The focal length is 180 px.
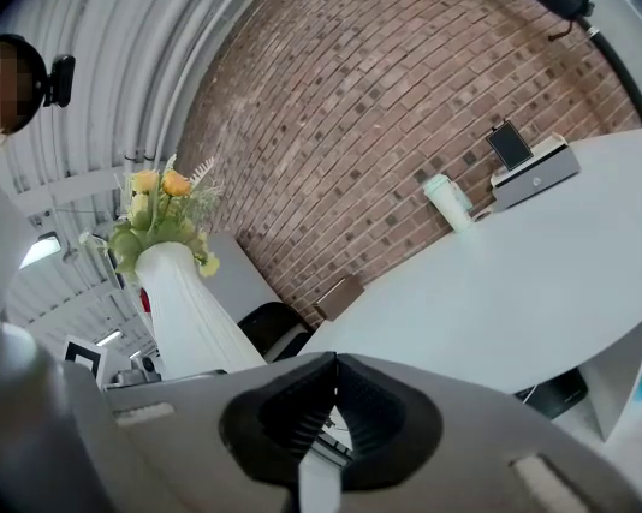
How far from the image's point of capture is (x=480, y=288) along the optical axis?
25.8cm

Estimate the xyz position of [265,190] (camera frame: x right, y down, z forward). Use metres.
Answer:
(-0.310, -0.367, 0.963)

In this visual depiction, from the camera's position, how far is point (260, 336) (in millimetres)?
818

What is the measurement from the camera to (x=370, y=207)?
728 mm

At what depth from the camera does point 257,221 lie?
3.494 feet

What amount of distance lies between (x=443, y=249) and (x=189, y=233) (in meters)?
0.650

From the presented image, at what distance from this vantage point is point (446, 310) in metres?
0.289

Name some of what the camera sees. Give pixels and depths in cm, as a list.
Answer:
- vase (184, 311): 14.8 cm

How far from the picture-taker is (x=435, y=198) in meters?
0.513

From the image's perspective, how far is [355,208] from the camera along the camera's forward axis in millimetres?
762

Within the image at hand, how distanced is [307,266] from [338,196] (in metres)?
0.414

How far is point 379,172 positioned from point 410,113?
0.258 meters

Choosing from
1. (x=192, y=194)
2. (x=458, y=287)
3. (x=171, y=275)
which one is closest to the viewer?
(x=171, y=275)

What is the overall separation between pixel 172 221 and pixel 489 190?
2.811 ft

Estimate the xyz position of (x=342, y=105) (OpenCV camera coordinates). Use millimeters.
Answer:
(79, -632, 634)

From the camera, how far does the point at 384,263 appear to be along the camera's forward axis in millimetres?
777

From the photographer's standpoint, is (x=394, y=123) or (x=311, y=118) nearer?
(x=394, y=123)

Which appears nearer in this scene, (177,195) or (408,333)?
(177,195)
